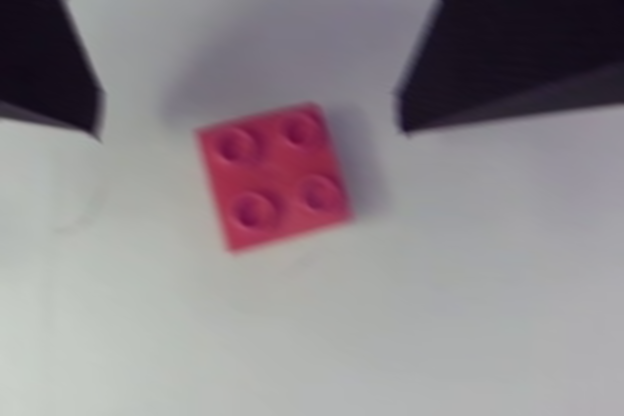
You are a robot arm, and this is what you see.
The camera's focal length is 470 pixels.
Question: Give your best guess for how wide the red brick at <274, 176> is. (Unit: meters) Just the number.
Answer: 0.033

